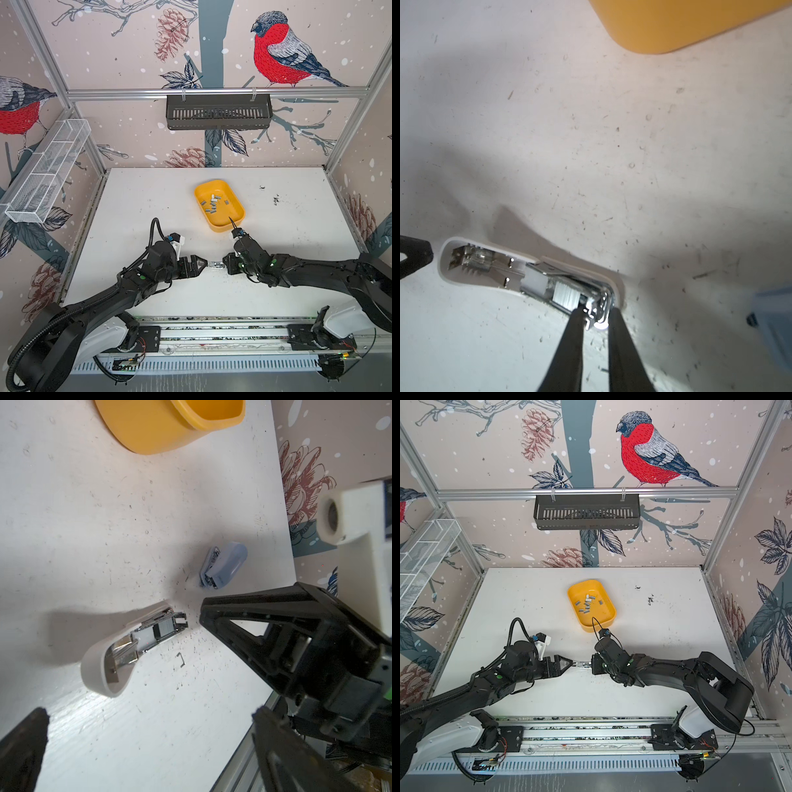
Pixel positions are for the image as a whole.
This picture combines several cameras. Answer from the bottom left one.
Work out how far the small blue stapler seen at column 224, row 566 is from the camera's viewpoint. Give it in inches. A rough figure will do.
Around 10 inches.
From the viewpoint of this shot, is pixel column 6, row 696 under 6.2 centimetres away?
No
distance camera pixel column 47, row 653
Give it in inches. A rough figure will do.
I'd estimate 4 inches.
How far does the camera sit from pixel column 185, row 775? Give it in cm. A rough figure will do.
That's 21 centimetres.
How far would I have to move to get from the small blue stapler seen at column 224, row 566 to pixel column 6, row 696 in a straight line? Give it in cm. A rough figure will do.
21 centimetres
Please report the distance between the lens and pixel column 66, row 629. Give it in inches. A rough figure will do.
5 inches, roughly.
